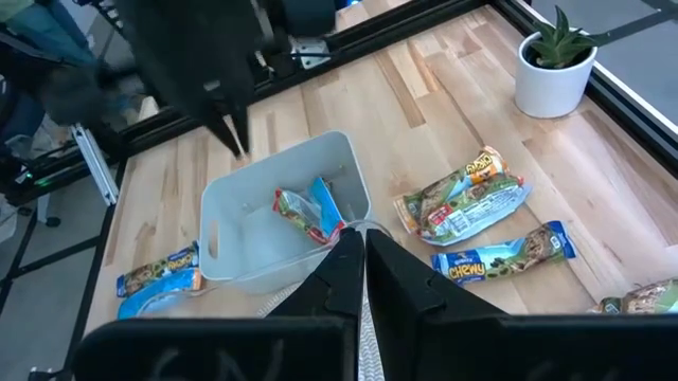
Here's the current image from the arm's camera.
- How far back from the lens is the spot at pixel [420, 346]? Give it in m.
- 0.061 m
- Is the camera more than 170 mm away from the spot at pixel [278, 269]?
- yes
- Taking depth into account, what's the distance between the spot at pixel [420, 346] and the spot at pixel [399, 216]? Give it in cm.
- 34.4 cm
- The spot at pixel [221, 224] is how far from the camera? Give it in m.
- 0.434 m
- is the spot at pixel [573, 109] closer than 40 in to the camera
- yes
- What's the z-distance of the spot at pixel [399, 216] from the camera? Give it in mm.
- 400 mm
